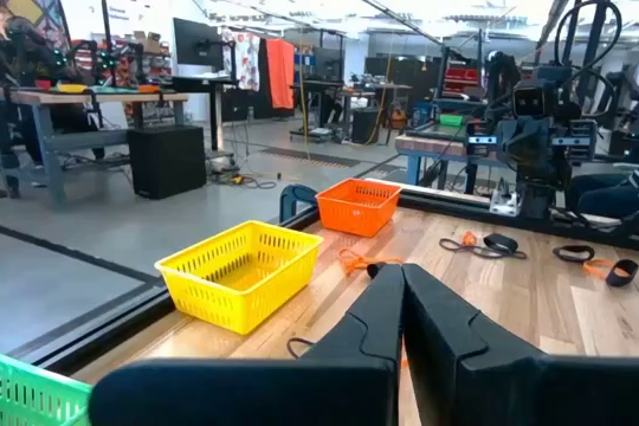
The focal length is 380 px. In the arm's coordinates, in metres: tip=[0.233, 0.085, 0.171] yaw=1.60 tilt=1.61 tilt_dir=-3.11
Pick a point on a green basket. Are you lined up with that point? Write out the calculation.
Green basket: at (30, 388)
Spot straight below the gripper: below the picture
Error right in the picture ≈ -0.213 m
Error up in the picture ≈ 0.092 m
Picture right, in the arm's axes = (cos(yaw), sin(yaw)) = (cos(1.60), sin(1.60)) = (-0.029, 1.000)
Picture up, in the arm's axes = (-sin(yaw), cos(yaw)) = (-1.000, -0.029)
Move = error right × picture right + error up × picture up = -0.213 × (-0.029, 1.000) + 0.092 × (-1.000, -0.029) = (-0.086, -0.216) m
Goal = tip + move = (0.233, 0.085) + (-0.086, -0.216) = (0.147, -0.131) m
Distance to move = √((-0.086)² + (-0.216)²) = 0.232 m
Lined up (within 0.02 m)? 0.232 ≥ 0.02, so no
